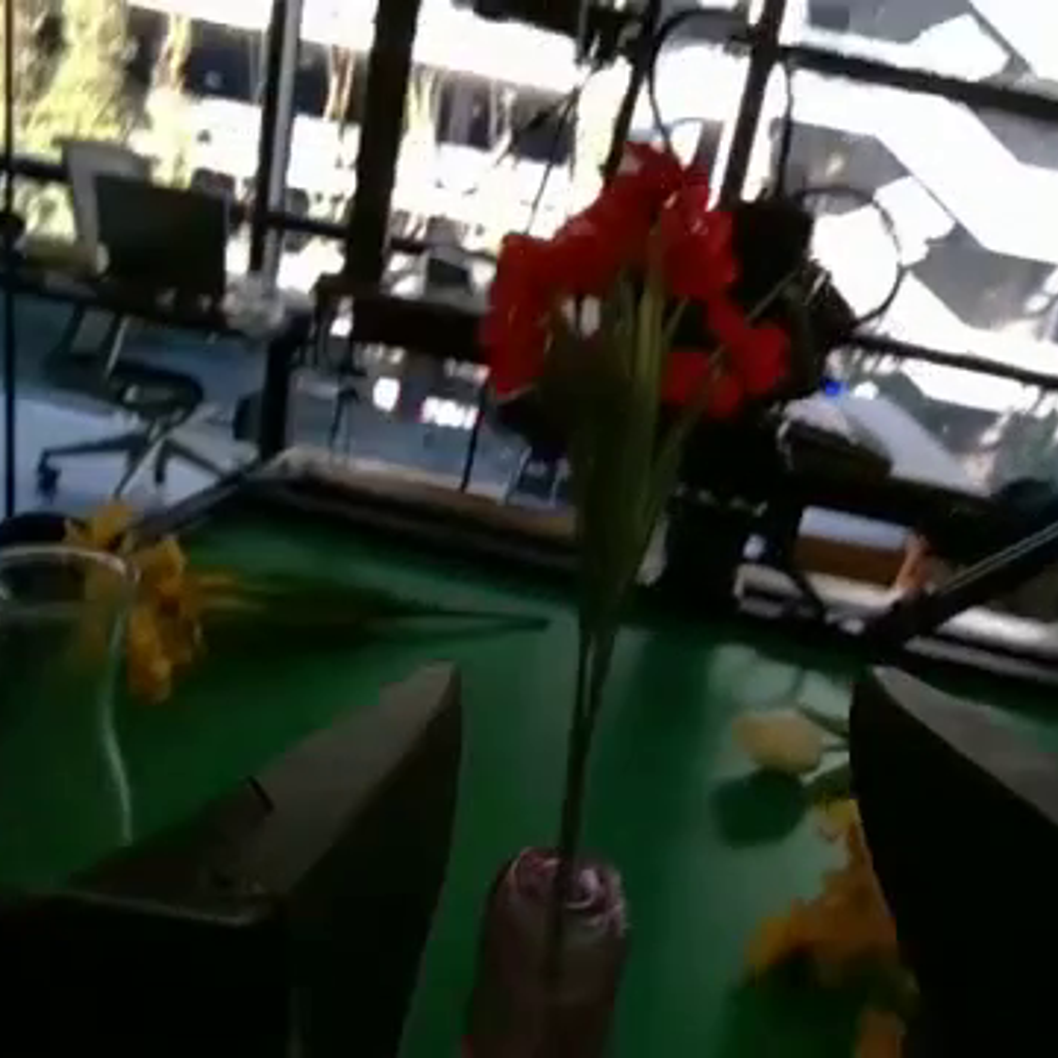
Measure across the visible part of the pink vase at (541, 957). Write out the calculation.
Actual size ≈ 3.8 cm
Opposite edges: (483, 948), (617, 970)
Apparent size = √((617 - 483)² + (970 - 948)²) = 136 px
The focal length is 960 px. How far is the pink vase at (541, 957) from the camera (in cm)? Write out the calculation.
Depth = focal length × actual size / apparent size = 960 × 3.8 / 136 = 26.8 cm
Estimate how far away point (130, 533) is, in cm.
62.4
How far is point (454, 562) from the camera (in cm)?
71.2
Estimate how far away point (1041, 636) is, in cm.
79.1
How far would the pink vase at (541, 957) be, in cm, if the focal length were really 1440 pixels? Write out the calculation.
Depth = focal length × actual size / apparent size = 1440 × 3.8 / 136 = 40.2 cm
